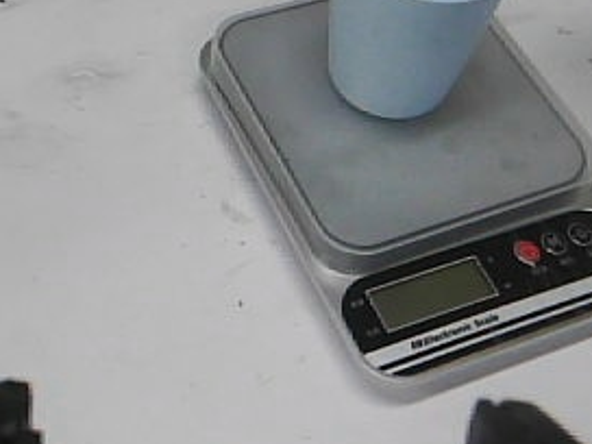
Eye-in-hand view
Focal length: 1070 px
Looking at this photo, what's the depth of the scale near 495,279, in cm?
45.7
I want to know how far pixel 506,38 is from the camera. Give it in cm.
52.5
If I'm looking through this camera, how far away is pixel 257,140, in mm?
472
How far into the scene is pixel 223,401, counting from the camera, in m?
0.429
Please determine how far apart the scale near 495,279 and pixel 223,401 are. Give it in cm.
12.6
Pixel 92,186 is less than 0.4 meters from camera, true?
no
